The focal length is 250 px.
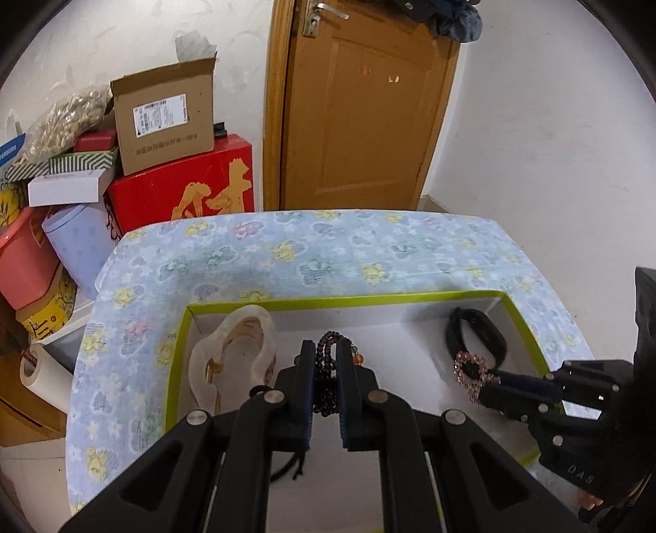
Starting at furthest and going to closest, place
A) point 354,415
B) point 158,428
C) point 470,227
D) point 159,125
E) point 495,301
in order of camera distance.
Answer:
1. point 159,125
2. point 470,227
3. point 495,301
4. point 158,428
5. point 354,415

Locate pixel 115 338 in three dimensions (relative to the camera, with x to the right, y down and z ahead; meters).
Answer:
(-0.178, 0.049, 0.155)

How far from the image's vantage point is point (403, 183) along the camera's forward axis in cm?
119.8

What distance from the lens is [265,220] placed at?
0.286 meters

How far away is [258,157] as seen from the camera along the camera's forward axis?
763 mm

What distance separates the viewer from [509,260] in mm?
302

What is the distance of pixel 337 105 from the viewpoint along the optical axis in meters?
0.723

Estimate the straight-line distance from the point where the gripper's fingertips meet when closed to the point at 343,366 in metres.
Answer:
0.035

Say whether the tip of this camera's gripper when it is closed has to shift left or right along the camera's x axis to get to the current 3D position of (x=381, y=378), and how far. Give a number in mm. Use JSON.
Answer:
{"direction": "right", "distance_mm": 40}

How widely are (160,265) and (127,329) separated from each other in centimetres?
8.0

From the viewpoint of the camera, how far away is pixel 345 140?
33.44 inches

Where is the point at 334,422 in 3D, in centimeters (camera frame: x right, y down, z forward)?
(0.6, 9.0, 14.3)

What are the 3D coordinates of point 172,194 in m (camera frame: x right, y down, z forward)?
(-0.383, -0.220, 0.527)

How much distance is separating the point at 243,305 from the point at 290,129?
2.480 feet

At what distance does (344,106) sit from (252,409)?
94.1 cm

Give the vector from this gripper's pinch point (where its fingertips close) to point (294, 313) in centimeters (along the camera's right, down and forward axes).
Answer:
(-2.1, -1.2, 4.3)

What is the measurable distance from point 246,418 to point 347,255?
209 millimetres

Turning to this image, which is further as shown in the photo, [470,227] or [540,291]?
[470,227]

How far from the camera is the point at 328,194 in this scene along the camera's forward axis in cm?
100.0

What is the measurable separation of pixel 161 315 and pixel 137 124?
50.8cm

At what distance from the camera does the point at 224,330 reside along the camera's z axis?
14.4 cm

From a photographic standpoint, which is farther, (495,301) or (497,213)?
(497,213)

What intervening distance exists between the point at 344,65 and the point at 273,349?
35.33 inches

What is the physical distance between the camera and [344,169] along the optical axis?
37.29 inches

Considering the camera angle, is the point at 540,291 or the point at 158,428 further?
the point at 540,291

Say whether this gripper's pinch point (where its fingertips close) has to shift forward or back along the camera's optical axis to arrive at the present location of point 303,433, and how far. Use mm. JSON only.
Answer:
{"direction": "back", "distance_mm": 63}

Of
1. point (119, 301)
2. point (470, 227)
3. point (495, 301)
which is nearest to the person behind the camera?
point (119, 301)
